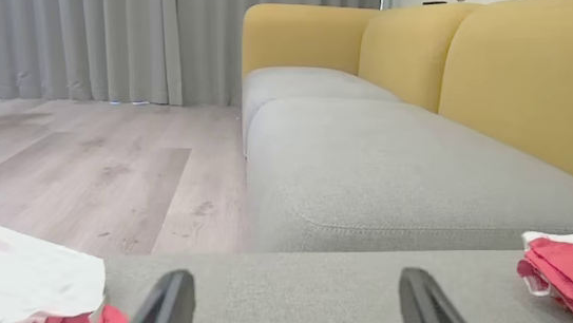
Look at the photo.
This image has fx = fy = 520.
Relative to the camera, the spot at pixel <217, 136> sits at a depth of 277.3 centimetres.
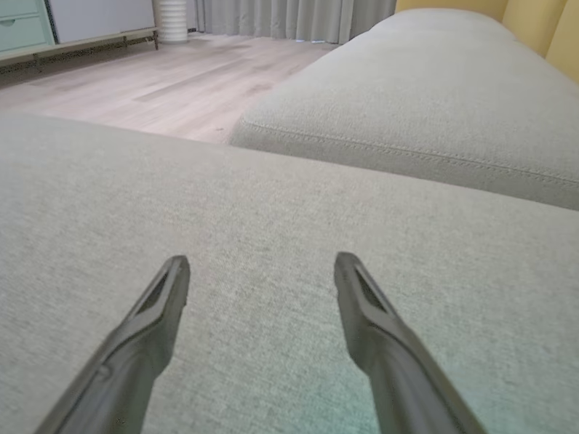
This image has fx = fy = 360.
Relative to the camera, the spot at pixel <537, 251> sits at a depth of 19.6 centimetres.
